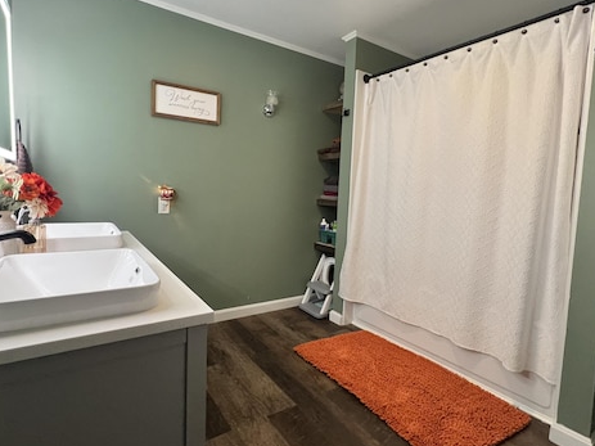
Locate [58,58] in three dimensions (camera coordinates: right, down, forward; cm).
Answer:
(-140, -97, 181)

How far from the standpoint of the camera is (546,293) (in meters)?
1.47

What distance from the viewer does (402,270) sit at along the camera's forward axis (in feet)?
6.97

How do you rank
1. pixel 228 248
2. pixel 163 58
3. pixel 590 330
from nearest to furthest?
pixel 590 330
pixel 163 58
pixel 228 248

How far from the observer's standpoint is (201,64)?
2.26 meters

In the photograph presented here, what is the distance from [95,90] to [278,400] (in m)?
2.12

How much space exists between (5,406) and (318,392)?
1.42 meters

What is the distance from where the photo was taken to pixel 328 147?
290 cm

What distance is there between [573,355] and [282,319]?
6.18 ft

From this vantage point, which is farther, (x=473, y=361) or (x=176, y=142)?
(x=176, y=142)

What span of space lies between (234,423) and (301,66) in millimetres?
2634

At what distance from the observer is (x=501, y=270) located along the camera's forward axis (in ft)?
5.34

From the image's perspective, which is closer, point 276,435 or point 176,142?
point 276,435

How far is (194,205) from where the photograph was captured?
2.36m

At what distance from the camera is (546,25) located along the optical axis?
1447mm

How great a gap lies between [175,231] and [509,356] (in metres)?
2.20

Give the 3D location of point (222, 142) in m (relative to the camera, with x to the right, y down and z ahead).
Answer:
(-0.58, -0.63, 2.41)

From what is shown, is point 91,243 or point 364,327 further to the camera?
point 364,327

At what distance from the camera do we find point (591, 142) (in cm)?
126

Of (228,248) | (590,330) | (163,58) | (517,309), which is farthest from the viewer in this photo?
(228,248)

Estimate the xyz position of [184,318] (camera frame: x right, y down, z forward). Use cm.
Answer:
(-26, 22, 72)

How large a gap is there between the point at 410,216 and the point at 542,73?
3.28ft

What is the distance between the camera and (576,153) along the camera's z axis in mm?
1375
